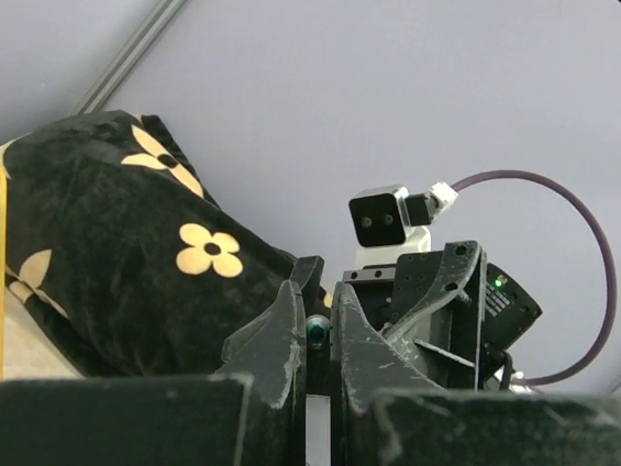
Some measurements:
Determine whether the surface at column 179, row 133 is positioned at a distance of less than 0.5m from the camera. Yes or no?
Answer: no
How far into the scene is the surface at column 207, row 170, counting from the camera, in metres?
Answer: The depth of the surface at column 207, row 170 is 0.898m.
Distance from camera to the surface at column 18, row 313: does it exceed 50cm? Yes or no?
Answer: yes
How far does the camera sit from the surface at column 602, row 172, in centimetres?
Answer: In camera coordinates, the surface at column 602, row 172 has a depth of 76.1cm.
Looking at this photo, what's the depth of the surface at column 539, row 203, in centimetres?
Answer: The camera is separated from the surface at column 539, row 203 by 78.2cm.
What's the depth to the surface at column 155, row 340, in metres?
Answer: The surface at column 155, row 340 appears at a camera distance of 0.654m.
